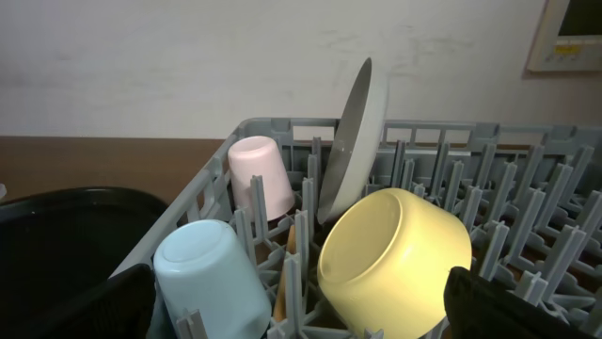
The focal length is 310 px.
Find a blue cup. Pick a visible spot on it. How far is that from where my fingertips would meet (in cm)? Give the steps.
Where the fingertips would meet: pixel (297, 280), depth ≈ 9.5 cm
Blue cup: pixel (212, 277), depth ≈ 19.1 cm
Ahead = object depth - fingertip depth = 19.1 - 9.5 = 9.6 cm
Right of the fingertips ≈ -5.4 cm
Down from the fingertips ≈ 3.3 cm
Total distance = sqrt(ahead^2 + right^2 + down^2) = sqrt(9.6^2 + (-5.4)^2 + 3.3^2) = 11.5 cm
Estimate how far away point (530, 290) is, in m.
0.229
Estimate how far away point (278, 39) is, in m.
0.554
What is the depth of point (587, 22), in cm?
48.4
